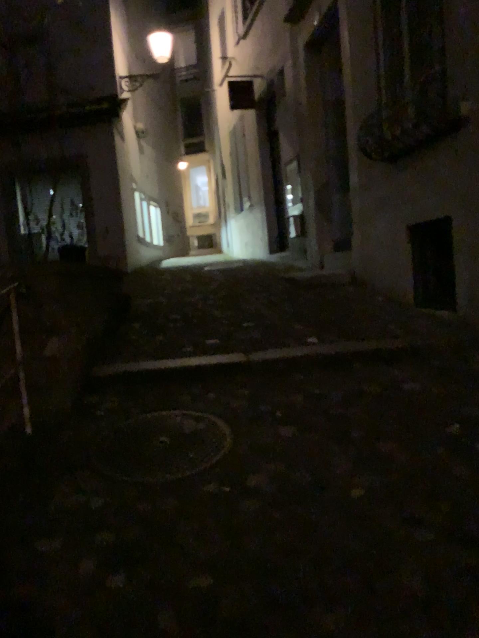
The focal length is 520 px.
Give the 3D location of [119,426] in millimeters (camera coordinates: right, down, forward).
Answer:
(-635, 612, 2787)

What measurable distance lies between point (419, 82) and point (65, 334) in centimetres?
304

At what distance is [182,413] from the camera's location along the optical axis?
2889 millimetres

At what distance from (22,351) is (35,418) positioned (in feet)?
1.23

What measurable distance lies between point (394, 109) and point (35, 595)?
3788 mm

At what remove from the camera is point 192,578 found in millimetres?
1699

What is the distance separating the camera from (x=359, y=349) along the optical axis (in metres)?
3.65

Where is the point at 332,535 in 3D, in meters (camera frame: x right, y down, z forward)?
(0.34, 0.81, 1.88)

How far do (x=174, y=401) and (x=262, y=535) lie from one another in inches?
50.3

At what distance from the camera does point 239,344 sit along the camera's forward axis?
391 centimetres

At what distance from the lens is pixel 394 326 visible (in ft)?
13.5

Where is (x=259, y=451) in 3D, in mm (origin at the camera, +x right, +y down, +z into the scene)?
(100, 661, 2471)

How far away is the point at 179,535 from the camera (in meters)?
1.90

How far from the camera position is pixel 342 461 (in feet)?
7.78

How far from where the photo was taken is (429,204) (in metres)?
4.26

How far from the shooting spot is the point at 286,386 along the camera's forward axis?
3.18m

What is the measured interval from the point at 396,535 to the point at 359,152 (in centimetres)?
375
